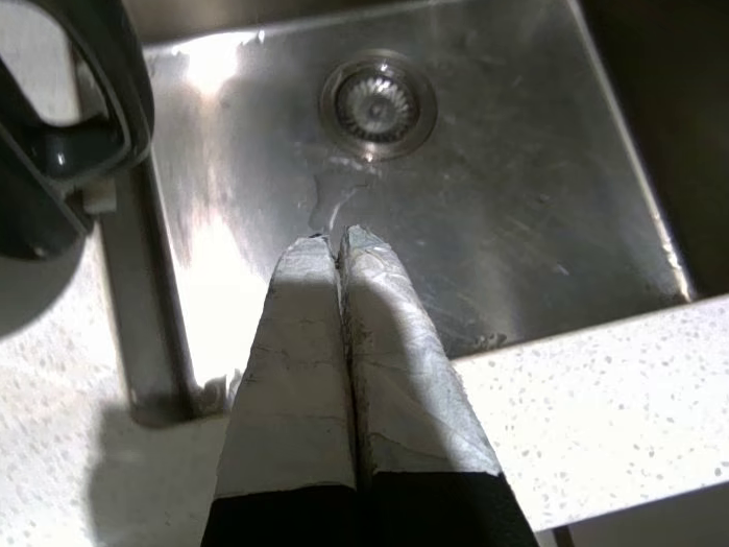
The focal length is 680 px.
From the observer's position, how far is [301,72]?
0.697 meters

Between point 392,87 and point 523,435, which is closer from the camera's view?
point 523,435

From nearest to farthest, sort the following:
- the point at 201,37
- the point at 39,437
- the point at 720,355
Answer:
1. the point at 39,437
2. the point at 720,355
3. the point at 201,37

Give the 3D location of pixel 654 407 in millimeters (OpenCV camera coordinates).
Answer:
(164, 77, 412)

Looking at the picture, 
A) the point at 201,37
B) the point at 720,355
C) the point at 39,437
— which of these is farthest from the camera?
the point at 201,37

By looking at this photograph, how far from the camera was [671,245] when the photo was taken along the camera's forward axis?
0.700m

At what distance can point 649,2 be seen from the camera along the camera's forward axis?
2.202 feet

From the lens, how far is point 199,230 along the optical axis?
0.632 meters

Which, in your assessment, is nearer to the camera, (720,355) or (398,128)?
(720,355)

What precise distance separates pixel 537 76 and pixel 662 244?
0.210 m

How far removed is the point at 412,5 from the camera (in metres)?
0.735

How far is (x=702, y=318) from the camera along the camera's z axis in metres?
0.432

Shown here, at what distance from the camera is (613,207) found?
0.706 metres

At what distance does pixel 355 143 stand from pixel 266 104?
0.097 meters

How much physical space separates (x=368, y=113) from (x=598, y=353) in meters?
0.375

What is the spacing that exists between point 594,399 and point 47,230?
0.314 meters

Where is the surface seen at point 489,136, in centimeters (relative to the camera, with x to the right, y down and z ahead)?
(12.2, -13.8, 71.1)

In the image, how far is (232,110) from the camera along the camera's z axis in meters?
0.673

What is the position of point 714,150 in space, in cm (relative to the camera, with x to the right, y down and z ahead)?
(29.7, -10.5, 63.0)

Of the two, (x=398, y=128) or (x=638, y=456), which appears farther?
(x=398, y=128)

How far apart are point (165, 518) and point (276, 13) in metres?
0.523

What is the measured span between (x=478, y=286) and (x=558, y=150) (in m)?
0.170

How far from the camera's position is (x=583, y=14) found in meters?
0.758
